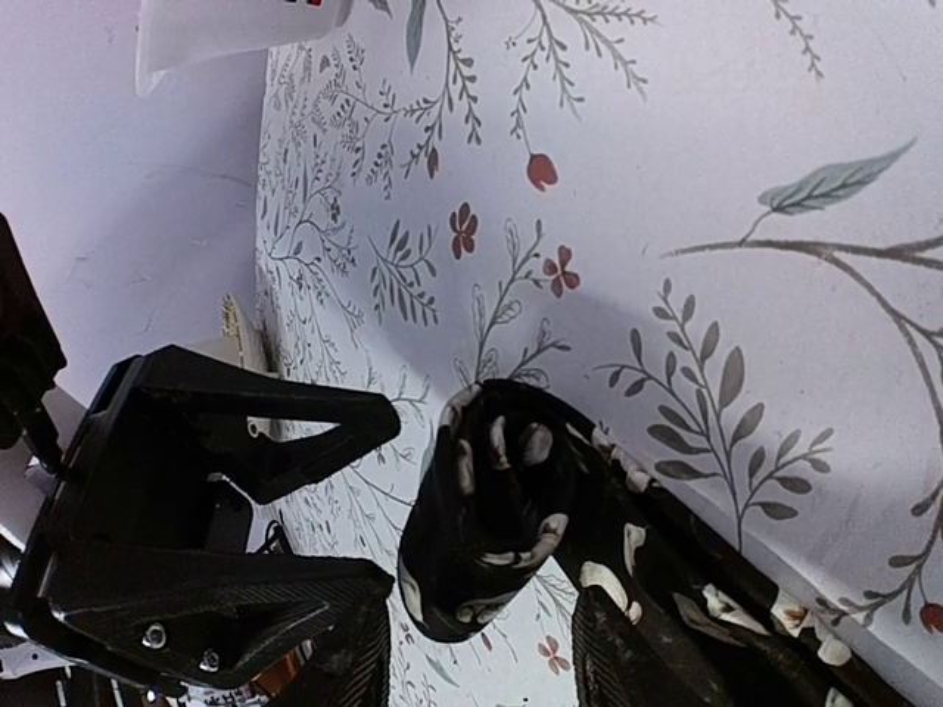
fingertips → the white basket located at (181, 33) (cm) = 25
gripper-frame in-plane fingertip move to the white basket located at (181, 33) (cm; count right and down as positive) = -13, -14
